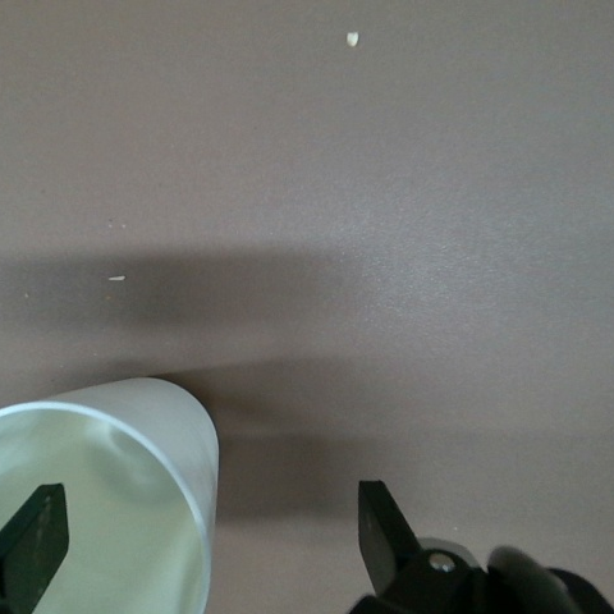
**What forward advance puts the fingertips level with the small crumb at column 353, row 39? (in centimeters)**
3.7

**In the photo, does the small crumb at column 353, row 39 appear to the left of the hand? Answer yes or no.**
No

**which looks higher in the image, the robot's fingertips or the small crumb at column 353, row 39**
The small crumb at column 353, row 39

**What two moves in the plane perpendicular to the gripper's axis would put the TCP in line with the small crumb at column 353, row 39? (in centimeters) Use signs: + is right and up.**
[5.2, 15.7]

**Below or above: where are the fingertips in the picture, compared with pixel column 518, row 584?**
Above

